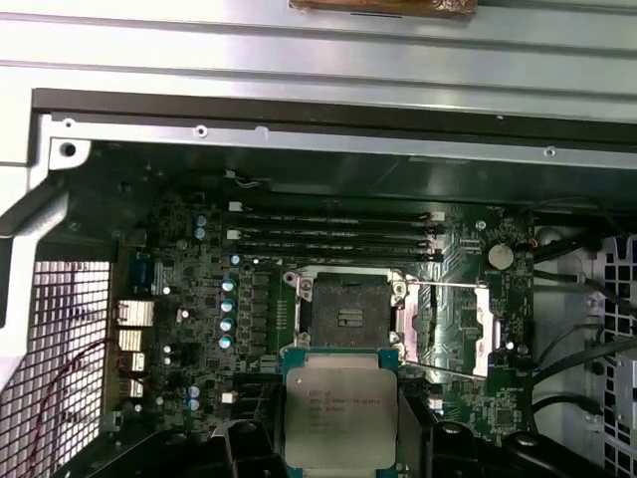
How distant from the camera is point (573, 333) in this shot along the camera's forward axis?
1.053 feet

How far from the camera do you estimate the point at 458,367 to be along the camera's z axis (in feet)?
0.99

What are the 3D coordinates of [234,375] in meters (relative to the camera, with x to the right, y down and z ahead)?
(-0.061, 0.097, 0.290)

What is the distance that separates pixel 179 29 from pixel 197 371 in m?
0.28

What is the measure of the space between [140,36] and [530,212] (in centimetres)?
34.6

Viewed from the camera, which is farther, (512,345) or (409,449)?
(512,345)

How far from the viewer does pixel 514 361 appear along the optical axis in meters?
0.30

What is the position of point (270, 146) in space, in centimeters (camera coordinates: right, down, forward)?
(-1.8, -3.8, 15.2)

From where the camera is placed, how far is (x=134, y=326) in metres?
0.27

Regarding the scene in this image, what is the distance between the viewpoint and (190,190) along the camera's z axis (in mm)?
298

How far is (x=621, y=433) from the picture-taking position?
0.962 feet

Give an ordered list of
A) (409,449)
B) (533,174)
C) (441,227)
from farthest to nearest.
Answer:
(441,227)
(533,174)
(409,449)

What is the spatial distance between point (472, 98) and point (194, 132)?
10.57 inches

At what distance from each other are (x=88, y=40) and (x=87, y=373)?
0.26m

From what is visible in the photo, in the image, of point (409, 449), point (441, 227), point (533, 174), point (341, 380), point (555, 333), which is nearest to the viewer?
point (409, 449)

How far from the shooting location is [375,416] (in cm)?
15.1

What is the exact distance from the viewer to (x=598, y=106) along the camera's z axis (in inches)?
13.27

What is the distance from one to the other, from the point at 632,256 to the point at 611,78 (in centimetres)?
16.2

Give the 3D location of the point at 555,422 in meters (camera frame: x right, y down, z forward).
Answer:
(0.193, 0.144, 0.315)

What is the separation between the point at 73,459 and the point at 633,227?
0.41 m

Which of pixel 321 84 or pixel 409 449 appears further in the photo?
pixel 321 84

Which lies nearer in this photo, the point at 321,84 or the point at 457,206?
the point at 457,206

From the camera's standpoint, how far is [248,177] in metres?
0.27
